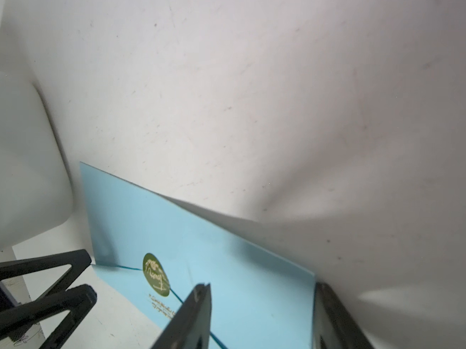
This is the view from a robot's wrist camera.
> Which way is the white storage box at 0,156, left or right of the gripper jaws? Tell me briefly.
Left, I think.
> Along the gripper's pointing direction, would the white storage box at 0,156 lie beyond a 20 centimetres advance? (yes/no)
No.
> I need to know whether the envelope at 173,229 is less than 10 centimetres from the hand's fingertips. (yes/no)
Yes.
